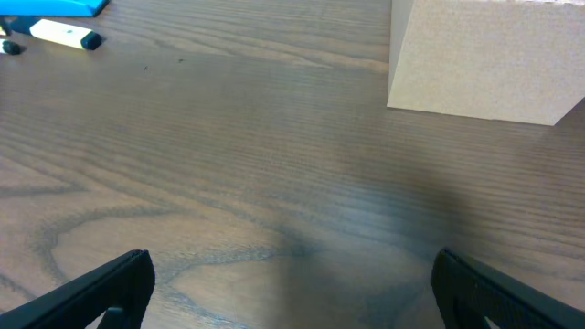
Operator: How far are the gripper fingertips from the box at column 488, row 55, in cm? Just the number.
Robot: 20.4
